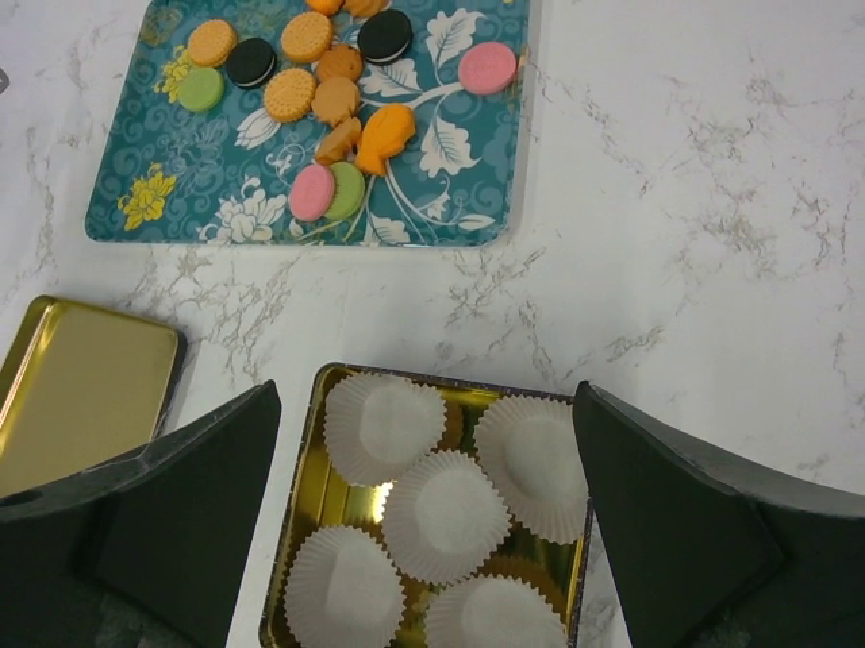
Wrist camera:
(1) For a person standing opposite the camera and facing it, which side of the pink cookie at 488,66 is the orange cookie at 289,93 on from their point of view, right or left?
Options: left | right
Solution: right
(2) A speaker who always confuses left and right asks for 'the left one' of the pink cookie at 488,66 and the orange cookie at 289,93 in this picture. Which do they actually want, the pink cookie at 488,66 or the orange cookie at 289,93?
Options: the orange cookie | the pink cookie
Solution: the pink cookie
